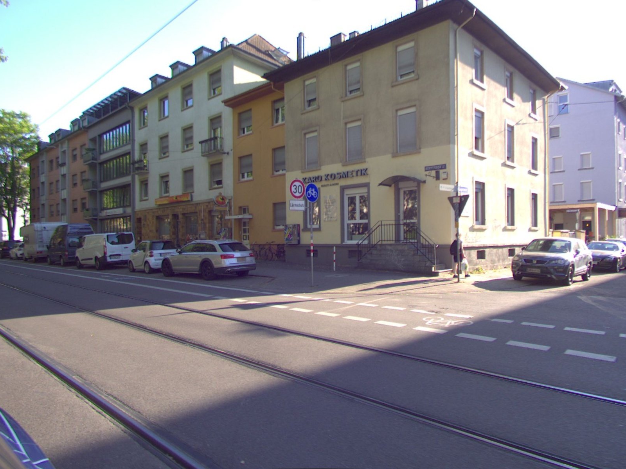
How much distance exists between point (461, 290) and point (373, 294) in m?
2.67

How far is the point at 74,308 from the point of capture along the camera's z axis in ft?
28.4

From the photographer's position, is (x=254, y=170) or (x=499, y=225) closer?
(x=499, y=225)

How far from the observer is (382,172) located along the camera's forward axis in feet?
55.2

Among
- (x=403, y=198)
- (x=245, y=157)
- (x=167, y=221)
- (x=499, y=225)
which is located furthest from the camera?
(x=167, y=221)

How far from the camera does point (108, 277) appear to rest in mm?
16574

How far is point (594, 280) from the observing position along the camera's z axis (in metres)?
13.5

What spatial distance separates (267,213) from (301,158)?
14.8 ft

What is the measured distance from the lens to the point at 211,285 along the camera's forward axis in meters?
13.0

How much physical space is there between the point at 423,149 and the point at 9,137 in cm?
6021

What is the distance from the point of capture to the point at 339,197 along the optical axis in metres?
18.4

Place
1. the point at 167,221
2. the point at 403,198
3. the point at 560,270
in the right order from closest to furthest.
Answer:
the point at 560,270, the point at 403,198, the point at 167,221

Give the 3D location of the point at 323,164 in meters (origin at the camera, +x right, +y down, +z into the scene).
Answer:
(0.52, -3.32, 19.00)

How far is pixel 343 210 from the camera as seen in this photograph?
1834cm

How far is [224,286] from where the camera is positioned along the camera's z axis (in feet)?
41.9

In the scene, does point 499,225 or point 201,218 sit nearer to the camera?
point 499,225

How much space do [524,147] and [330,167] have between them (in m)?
10.2

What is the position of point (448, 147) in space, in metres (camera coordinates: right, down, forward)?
(5.19, -3.22, 14.80)

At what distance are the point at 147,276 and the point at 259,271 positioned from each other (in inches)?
206

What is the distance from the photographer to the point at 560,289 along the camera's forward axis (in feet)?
36.4

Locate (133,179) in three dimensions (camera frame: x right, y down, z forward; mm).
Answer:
(-16027, -4770, 35101)

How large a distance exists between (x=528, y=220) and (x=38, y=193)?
59.5 metres

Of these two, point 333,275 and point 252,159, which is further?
point 252,159
